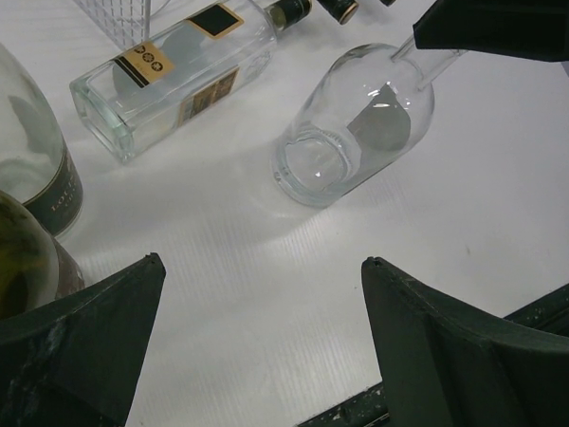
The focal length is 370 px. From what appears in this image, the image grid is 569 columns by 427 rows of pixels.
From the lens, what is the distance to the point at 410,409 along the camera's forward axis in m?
0.098

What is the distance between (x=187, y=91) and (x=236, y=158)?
8.5cm

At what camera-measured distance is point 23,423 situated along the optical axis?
67 mm

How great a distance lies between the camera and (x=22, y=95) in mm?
179

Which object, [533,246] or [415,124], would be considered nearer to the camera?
[415,124]

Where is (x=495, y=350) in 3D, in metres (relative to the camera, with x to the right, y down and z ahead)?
(0.035, 0.023, 0.061)

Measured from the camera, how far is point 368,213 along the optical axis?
41.7cm

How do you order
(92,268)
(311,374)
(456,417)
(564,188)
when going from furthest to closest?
(564,188) → (311,374) → (92,268) → (456,417)

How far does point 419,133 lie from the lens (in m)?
0.281

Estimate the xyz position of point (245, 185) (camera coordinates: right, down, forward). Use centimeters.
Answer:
(-4.0, -2.8, 37.5)

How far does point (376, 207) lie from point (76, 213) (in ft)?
0.982

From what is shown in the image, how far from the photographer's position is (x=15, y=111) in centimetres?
17.5

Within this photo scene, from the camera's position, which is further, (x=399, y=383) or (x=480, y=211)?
(x=480, y=211)

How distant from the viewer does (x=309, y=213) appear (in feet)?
1.284

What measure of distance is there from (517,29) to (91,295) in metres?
0.213

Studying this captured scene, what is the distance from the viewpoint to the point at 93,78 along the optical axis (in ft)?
0.962

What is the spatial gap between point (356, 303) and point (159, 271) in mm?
270

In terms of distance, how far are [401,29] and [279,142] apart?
0.291 meters

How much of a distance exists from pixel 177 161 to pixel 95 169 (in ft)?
0.240

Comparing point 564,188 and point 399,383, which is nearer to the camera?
point 399,383

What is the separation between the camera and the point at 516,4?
0.171 meters

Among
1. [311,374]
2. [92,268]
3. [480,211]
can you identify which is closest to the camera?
[92,268]

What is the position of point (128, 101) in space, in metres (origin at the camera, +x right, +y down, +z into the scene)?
(-0.126, -0.091, 0.297)
